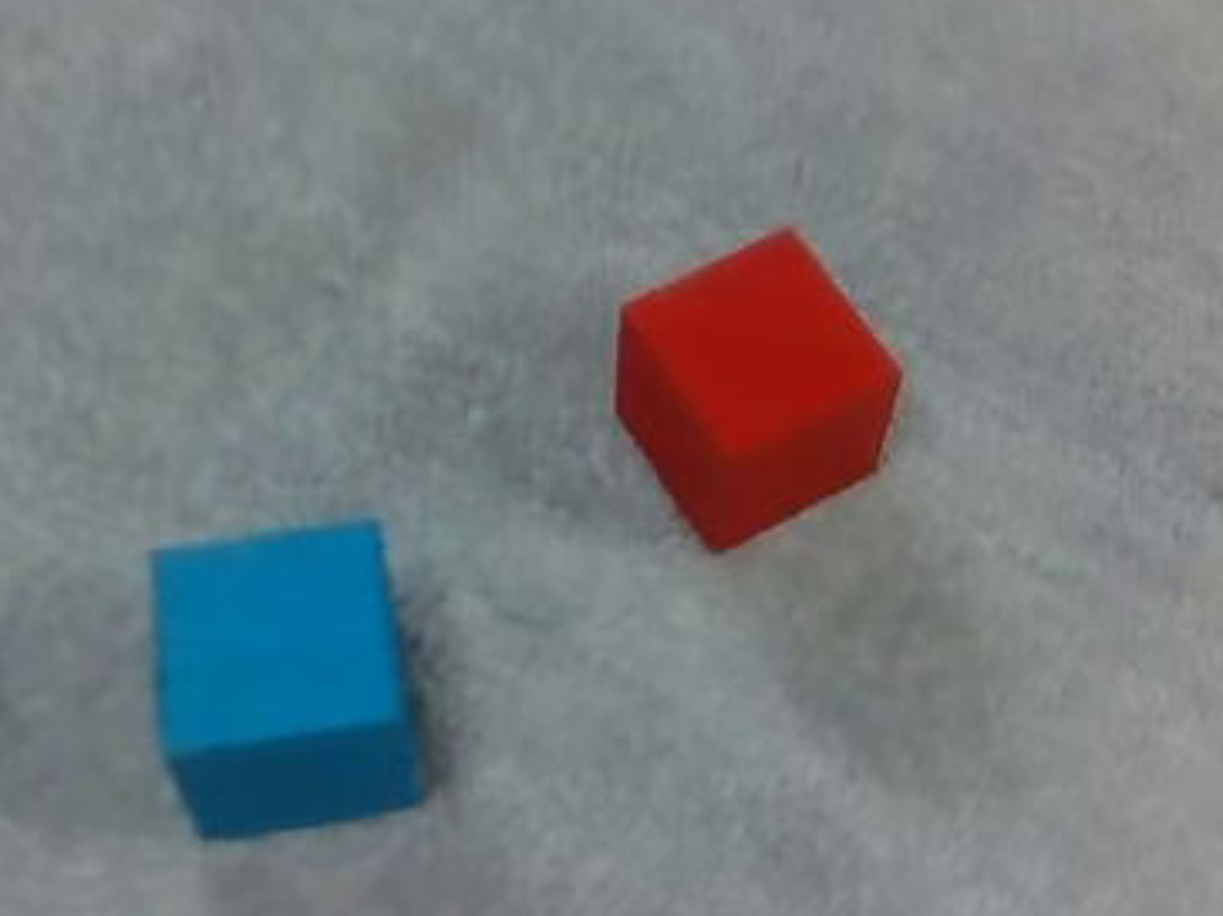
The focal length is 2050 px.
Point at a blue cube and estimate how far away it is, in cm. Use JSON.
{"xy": [277, 644], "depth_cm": 33.2}
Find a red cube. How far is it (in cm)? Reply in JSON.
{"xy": [759, 385], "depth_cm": 36.5}
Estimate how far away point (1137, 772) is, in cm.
37.3
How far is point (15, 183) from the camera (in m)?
0.425
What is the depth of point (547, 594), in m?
0.384
